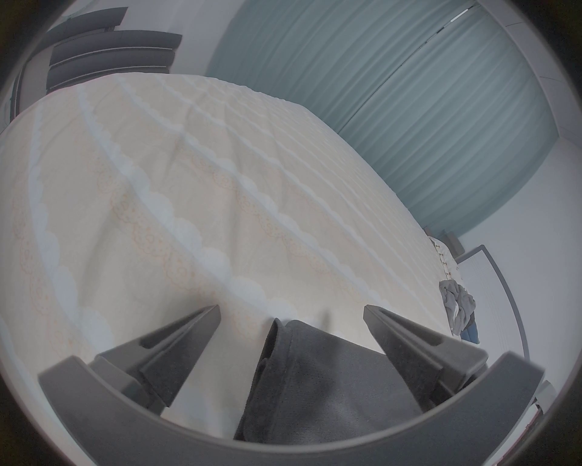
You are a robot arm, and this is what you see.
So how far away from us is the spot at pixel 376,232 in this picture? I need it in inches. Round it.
approx. 11 in
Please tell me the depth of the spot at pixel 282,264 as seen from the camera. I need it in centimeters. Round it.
approx. 12 cm
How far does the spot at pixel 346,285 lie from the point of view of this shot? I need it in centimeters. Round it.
approx. 16 cm
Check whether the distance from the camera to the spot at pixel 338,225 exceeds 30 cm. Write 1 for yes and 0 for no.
0
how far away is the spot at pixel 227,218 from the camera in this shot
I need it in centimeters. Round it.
approx. 12 cm
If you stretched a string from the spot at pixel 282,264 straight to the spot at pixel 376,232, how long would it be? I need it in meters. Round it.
approx. 0.24 m
